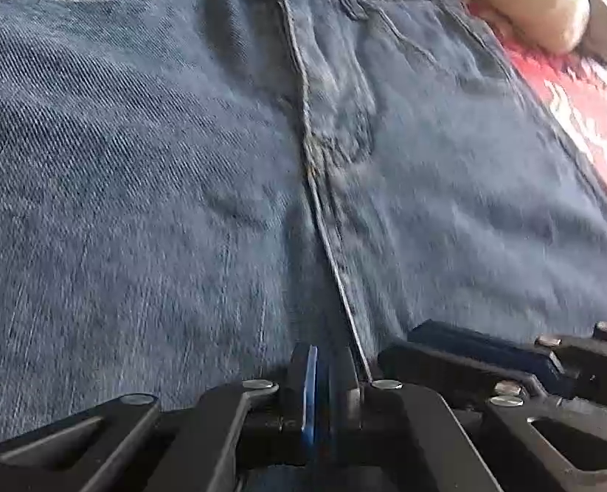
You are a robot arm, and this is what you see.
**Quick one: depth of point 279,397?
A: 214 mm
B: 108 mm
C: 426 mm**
B

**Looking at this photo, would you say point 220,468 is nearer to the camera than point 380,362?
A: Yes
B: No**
A

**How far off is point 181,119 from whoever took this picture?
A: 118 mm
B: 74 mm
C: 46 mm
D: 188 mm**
D

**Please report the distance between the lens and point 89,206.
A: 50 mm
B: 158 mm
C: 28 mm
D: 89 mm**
B

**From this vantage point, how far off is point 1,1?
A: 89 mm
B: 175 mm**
B

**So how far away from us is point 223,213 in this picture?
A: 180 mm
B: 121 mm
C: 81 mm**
A

